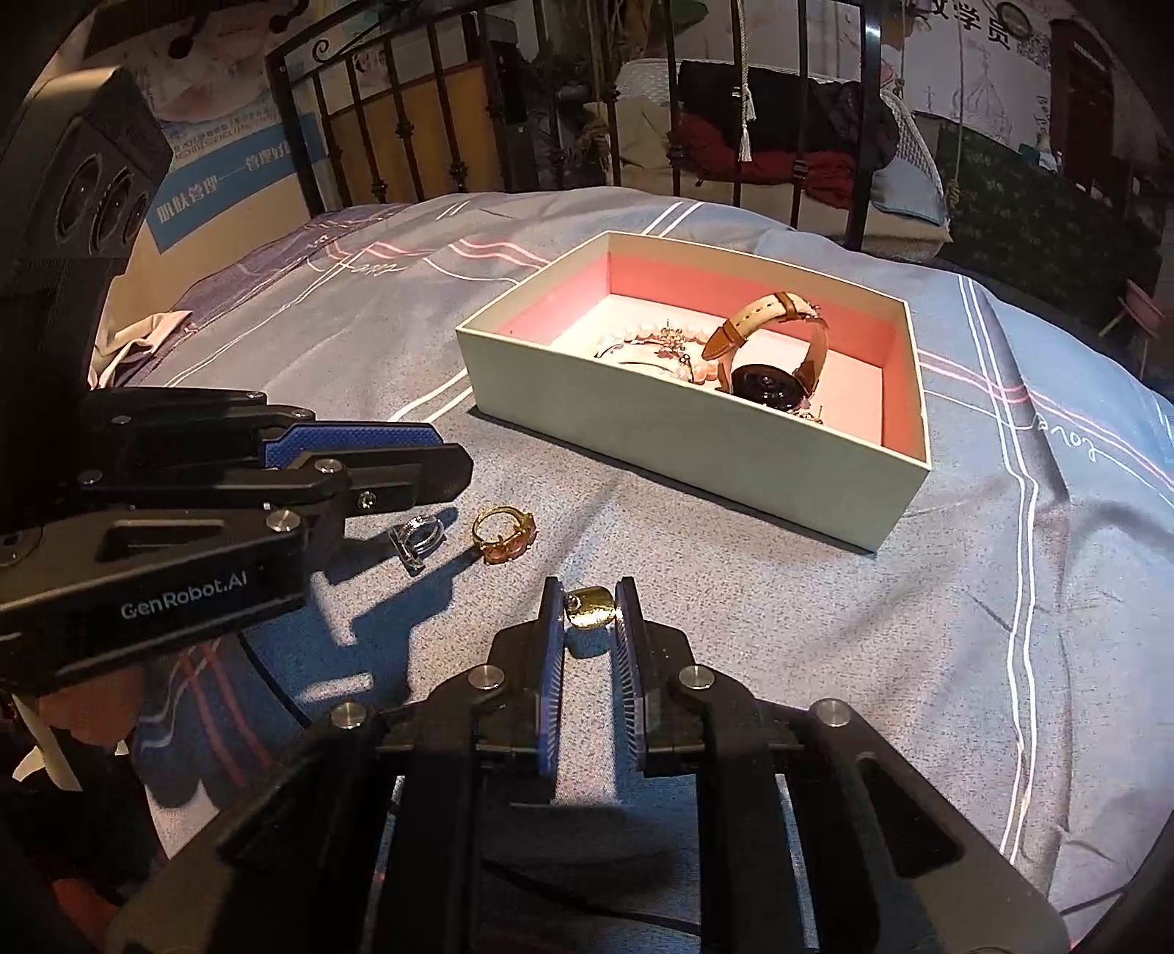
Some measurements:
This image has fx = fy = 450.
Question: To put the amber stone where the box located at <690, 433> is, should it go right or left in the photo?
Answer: right

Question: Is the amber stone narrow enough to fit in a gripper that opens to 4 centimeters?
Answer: yes

